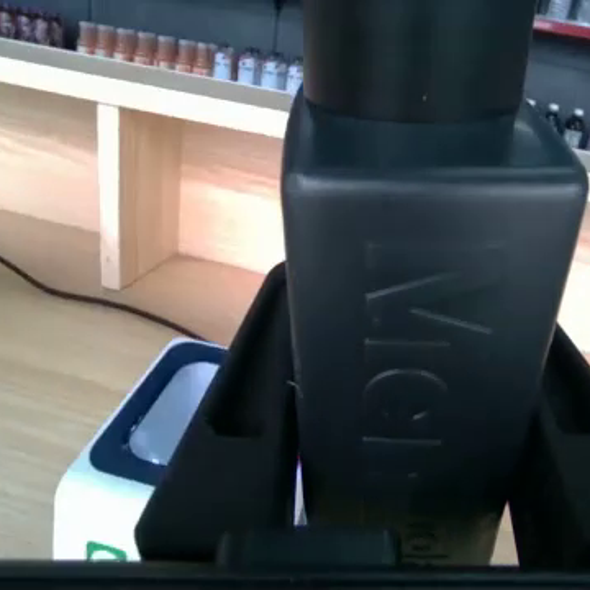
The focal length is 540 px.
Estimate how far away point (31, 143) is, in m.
0.489
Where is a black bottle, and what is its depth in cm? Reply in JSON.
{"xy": [438, 182], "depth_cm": 5.9}
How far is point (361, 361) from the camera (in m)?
0.071
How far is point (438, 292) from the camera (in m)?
0.065
